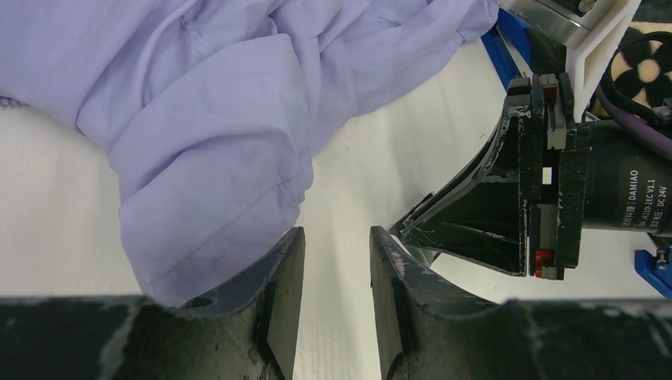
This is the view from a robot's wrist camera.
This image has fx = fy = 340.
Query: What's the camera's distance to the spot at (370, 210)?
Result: around 26.8 centimeters
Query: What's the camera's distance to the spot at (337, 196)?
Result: around 26.1 centimeters
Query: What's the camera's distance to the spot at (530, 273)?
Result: around 18.9 centimeters
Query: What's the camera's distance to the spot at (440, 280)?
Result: around 8.8 centimeters
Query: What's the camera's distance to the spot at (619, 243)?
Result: around 39.1 centimeters
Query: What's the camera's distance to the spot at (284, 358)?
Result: around 9.2 centimeters
